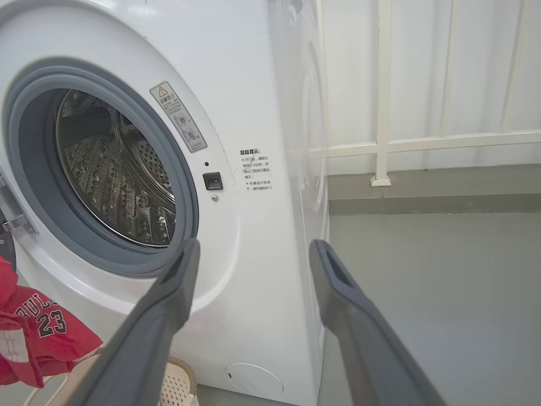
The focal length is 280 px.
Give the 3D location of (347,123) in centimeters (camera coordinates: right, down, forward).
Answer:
(28.0, -29.0, 103.1)

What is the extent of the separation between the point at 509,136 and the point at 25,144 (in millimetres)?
1296

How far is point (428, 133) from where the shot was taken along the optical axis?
1007 mm

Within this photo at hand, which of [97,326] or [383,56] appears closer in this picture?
[97,326]

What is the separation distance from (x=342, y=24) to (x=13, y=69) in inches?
35.07

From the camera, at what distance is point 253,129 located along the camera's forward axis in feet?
0.892

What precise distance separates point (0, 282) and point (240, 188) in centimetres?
26.3

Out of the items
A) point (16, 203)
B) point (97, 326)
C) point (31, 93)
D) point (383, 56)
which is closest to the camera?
point (31, 93)

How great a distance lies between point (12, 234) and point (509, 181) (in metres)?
1.386

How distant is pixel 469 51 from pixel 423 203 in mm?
492

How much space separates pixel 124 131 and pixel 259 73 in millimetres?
564

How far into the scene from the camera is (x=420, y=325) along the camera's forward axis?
2.108 ft

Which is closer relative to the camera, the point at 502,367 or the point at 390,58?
the point at 502,367

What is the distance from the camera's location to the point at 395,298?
0.716 meters

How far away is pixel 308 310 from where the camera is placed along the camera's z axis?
0.391m

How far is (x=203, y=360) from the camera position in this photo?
19.50 inches

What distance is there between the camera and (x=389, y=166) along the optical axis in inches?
45.10

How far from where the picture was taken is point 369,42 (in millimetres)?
897

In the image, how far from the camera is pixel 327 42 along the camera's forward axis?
91.2 cm

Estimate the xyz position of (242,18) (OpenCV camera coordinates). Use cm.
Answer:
(-2.3, -15.6, 22.7)

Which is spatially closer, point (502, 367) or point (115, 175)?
point (502, 367)

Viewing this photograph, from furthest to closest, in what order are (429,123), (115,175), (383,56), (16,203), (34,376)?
(429,123)
(383,56)
(115,175)
(16,203)
(34,376)

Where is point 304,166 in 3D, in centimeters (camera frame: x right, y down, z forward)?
(4.4, -4.8, 36.5)
